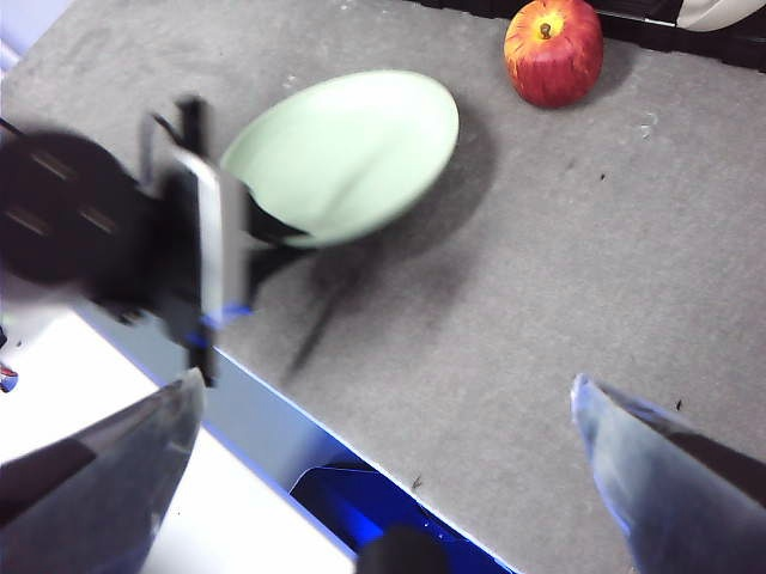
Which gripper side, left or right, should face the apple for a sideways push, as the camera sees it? right
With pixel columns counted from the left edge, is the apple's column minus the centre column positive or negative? positive
